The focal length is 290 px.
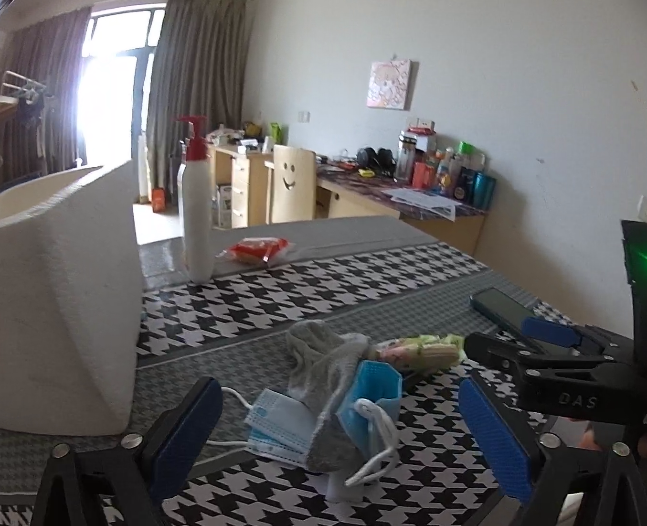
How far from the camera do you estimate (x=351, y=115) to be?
170.6 cm

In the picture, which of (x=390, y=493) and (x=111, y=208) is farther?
(x=111, y=208)

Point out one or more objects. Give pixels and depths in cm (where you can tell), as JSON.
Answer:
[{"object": "white foam box", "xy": [47, 305]}, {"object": "grey sock", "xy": [326, 362]}, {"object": "white pump bottle", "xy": [196, 209], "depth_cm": 30.3}, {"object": "red snack packet", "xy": [257, 250], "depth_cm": 39.1}, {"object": "green-pink tissue pack", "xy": [421, 350], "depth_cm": 22.0}]

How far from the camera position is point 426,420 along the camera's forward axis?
7.76 inches

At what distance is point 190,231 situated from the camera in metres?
0.310

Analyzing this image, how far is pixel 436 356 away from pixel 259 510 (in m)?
0.176

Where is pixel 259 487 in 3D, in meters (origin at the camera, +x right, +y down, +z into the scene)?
(-0.042, 0.136, 0.139)

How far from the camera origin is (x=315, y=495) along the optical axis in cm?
13.9

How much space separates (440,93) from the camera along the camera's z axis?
1158mm

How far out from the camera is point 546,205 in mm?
872

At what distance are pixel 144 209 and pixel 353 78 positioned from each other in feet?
8.753

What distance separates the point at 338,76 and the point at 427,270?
6.000 ft

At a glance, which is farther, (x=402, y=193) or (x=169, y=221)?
(x=169, y=221)

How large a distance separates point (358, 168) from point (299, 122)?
1161 mm

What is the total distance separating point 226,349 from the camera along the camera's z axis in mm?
248

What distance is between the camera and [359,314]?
32.1cm

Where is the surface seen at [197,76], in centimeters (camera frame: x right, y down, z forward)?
(-153.6, -230.2, 281.5)

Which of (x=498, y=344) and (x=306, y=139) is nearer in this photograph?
(x=498, y=344)
